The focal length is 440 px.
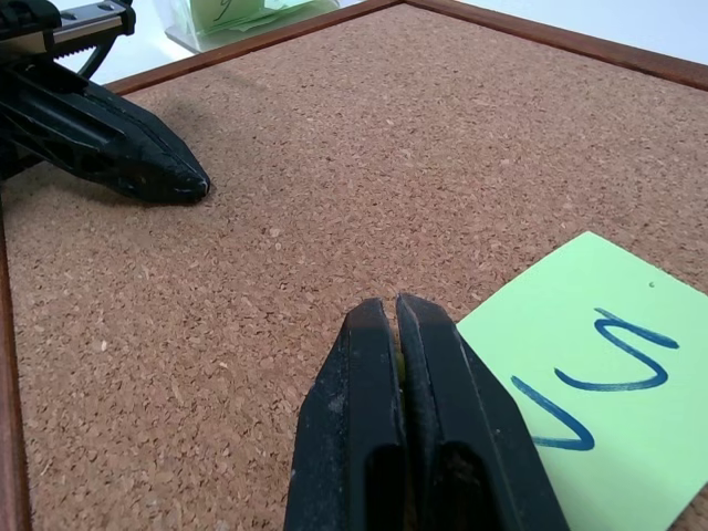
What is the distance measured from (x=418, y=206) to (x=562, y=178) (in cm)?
4.9

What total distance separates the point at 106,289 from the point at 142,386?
0.040 metres

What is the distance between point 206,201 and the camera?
0.155m

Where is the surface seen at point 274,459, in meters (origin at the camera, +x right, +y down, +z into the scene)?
(-0.015, 0.040, 0.090)

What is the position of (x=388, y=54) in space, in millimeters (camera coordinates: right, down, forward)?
(22, -114, 233)

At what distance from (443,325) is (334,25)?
252 millimetres

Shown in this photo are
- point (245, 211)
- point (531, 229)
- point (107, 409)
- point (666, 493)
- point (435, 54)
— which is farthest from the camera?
point (435, 54)

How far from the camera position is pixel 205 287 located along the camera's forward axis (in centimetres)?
12.6

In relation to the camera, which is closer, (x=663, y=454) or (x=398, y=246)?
(x=663, y=454)

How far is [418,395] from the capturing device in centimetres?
7.3

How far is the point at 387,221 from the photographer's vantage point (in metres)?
0.137

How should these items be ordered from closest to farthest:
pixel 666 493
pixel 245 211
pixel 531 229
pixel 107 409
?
1. pixel 666 493
2. pixel 107 409
3. pixel 531 229
4. pixel 245 211

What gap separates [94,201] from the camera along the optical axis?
163mm

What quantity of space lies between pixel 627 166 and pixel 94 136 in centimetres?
18.1

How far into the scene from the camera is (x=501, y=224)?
0.132 meters

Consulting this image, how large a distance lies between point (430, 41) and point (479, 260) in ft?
0.560

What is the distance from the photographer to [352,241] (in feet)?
0.436

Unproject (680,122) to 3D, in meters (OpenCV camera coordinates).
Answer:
(0.124, -0.053, 0.160)

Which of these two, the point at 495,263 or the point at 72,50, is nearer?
the point at 495,263

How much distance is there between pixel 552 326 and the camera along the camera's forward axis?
10.4 centimetres

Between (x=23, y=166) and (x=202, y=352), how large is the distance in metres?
0.136

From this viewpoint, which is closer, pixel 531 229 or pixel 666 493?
pixel 666 493

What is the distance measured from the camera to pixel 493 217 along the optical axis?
0.439ft
